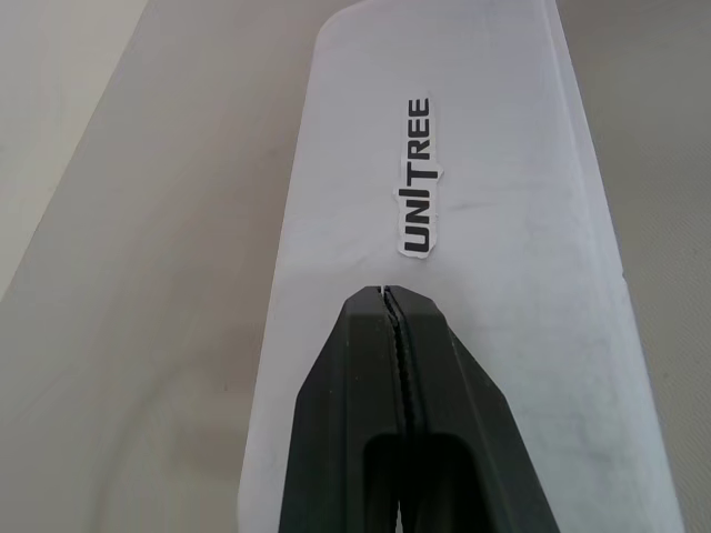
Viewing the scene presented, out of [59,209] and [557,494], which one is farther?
[59,209]

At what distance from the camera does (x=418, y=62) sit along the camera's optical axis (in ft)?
0.431

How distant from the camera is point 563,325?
0.088m

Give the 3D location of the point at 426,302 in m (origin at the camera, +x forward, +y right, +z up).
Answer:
(0.081, 0.013, -0.006)

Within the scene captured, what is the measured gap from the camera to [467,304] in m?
0.096

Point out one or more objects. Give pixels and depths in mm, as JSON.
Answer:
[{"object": "lid", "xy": [467, 167], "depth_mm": 111}]

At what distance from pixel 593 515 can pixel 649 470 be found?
13 mm

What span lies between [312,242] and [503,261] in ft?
0.164

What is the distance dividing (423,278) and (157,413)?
0.353 feet

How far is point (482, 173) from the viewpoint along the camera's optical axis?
0.108 metres

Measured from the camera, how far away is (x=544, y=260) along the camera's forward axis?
0.095 metres

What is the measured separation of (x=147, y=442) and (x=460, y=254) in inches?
4.79

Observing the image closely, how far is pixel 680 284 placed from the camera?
0.294ft

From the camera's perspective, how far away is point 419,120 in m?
0.122

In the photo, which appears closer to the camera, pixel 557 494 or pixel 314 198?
pixel 557 494

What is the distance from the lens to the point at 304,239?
4.77 inches

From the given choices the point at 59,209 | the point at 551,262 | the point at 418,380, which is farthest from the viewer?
the point at 59,209

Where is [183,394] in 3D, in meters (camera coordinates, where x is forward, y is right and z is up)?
(0.145, -0.057, -0.042)
